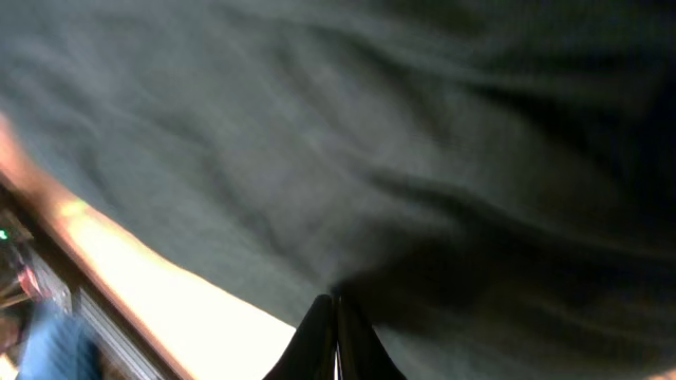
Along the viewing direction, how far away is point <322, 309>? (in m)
0.081 m
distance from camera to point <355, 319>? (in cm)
7.6 cm
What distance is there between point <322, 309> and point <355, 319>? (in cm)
0.9 cm
